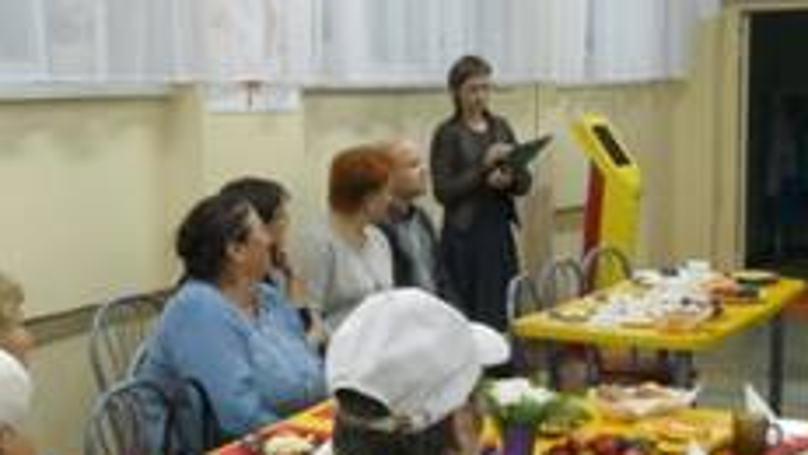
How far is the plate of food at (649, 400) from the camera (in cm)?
314.5
